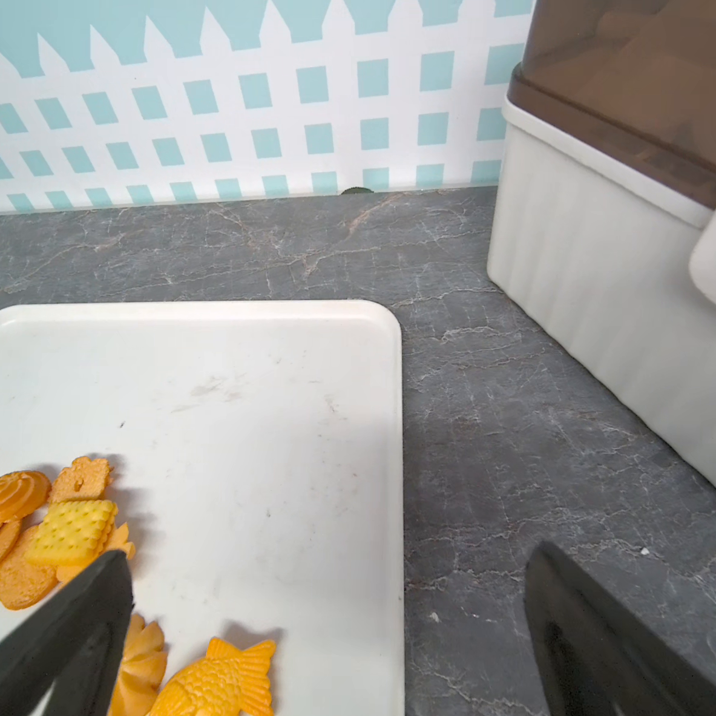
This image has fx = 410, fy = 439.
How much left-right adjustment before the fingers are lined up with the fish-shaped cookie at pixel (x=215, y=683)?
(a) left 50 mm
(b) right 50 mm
a
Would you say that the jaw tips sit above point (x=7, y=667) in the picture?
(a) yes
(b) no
a
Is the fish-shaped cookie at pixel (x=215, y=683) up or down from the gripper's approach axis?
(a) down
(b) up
a
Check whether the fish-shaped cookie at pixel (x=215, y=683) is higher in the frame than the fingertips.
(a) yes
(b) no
b
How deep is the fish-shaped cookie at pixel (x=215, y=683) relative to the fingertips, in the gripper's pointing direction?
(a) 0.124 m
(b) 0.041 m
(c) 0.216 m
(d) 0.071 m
b
